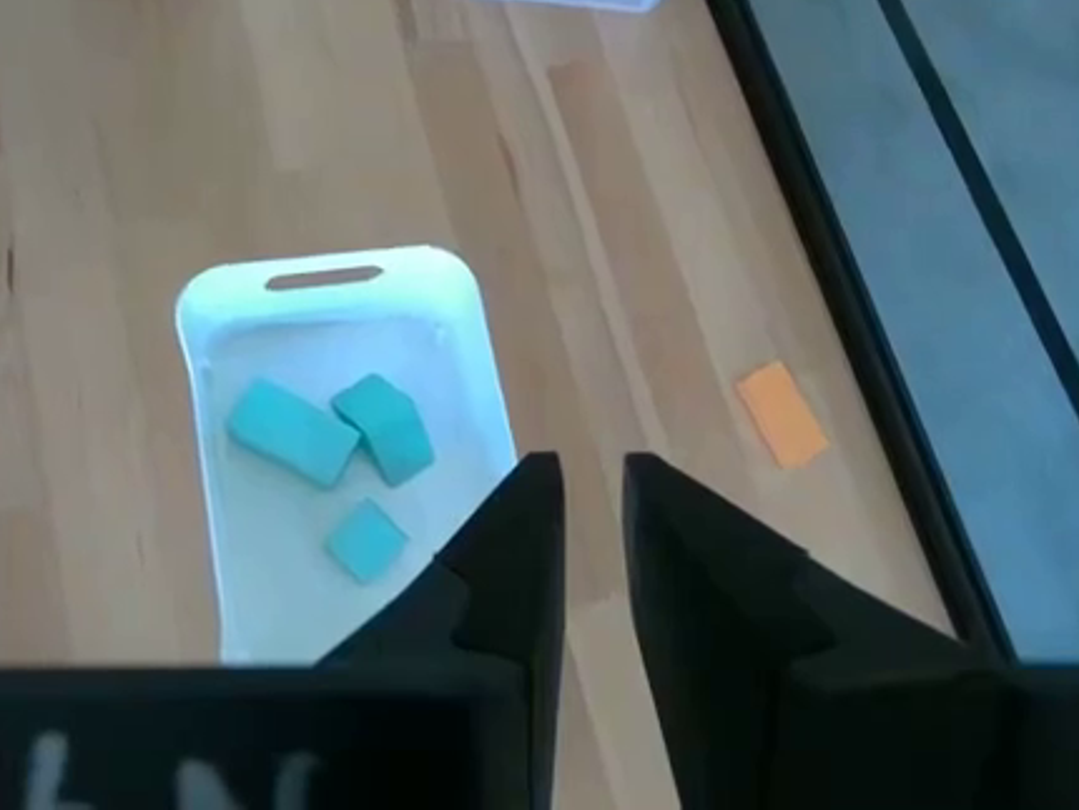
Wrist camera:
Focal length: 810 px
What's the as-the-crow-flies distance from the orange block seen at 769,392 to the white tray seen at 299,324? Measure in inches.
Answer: 11.5 in
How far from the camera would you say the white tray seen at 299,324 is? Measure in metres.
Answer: 0.444 m
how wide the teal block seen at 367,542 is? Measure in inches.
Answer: 1.3 in
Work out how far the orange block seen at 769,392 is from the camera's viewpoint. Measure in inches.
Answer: 20.3 in
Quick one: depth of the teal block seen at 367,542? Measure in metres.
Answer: 0.397 m
